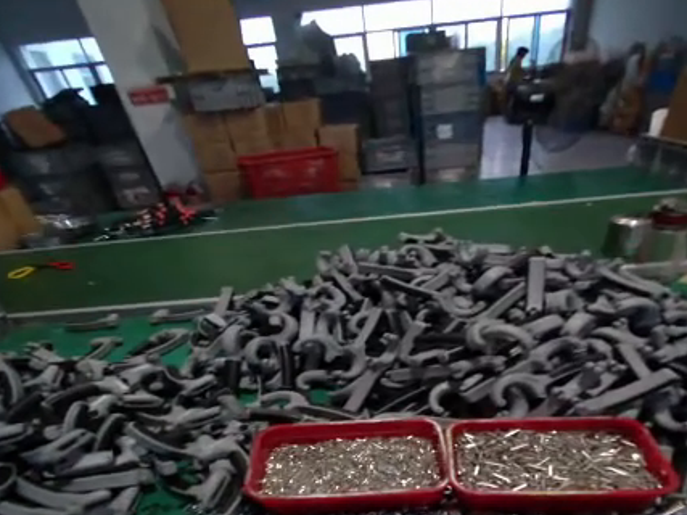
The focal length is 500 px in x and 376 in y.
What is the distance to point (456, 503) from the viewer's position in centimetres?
41.9

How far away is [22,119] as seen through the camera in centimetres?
432.7

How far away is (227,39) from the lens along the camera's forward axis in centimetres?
394.2

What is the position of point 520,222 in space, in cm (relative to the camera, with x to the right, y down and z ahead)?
(54.2, -12.8, 161.7)

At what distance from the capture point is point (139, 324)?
103.6 cm

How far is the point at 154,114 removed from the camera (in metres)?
4.510

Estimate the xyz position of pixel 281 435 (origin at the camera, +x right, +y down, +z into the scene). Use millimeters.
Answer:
(-71, 259, 511)

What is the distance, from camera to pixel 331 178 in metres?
4.035

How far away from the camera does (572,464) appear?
1.386 feet

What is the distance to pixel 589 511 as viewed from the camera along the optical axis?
385 mm

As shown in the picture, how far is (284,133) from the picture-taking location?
4.190 m

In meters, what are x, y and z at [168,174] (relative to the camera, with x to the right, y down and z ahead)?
(-1.443, -0.831, 4.761)
